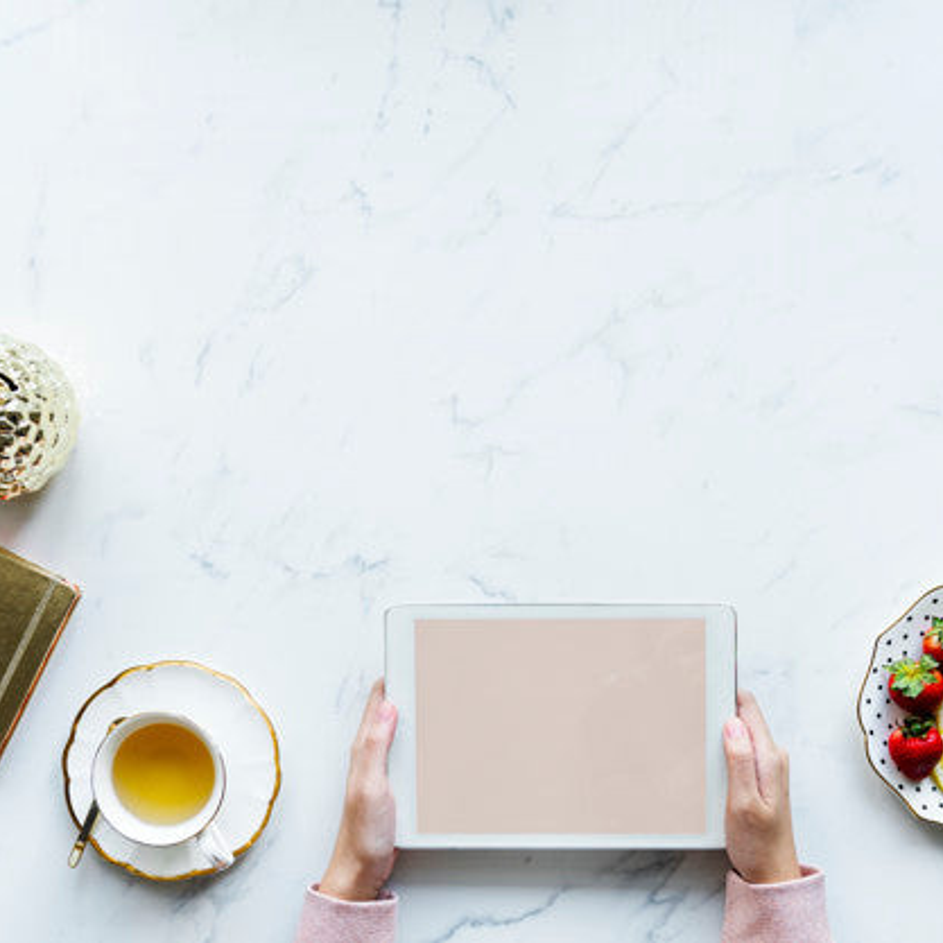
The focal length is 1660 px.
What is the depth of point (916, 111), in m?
1.153
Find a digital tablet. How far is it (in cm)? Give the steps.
Pixel: (561, 727)
Edges: (399, 727), (733, 708)
Apparent span = sqrt((733 - 399)**2 + (727 - 708)**2) = 335 px
True span ~ 22.7 cm
Distance = focal length * true span / apparent span = 1660 * 22.7 / 335 = 112.5 cm
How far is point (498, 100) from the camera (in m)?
1.155
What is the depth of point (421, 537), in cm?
116.2
